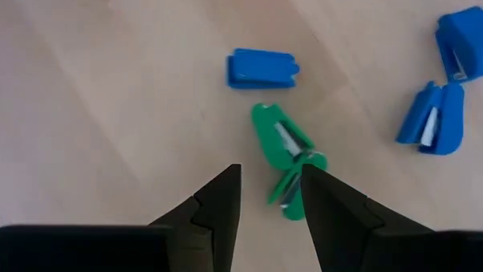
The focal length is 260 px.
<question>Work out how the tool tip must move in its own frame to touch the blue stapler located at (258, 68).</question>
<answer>0.1 in left, 1.5 in up, 1.7 in forward</answer>
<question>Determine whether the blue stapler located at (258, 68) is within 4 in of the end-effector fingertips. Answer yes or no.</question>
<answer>yes</answer>
